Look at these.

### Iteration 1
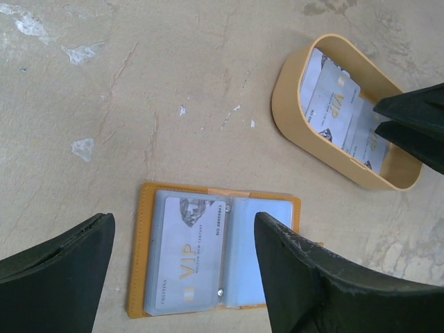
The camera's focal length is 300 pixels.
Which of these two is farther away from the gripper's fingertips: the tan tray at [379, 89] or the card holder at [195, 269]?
the tan tray


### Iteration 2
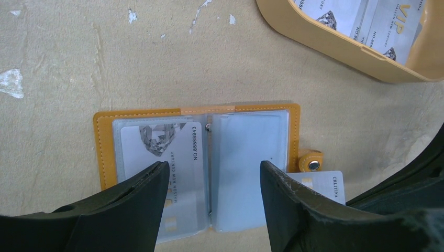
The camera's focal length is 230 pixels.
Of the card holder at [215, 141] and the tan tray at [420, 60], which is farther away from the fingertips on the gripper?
the tan tray


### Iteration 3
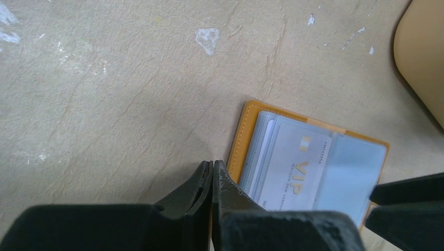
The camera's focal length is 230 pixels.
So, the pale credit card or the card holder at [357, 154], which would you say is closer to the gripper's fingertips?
the pale credit card

